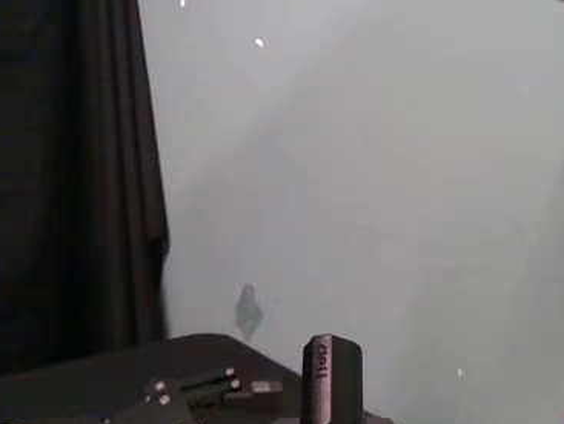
camera depth of pixel (x=288, y=241)	68.5 centimeters
Euclidean distance pixel (x=306, y=26) to pixel (x=285, y=246)	23.8 centimeters
farther from viewpoint pixel (x=280, y=214) vs pixel (x=537, y=53)	pixel (x=280, y=214)
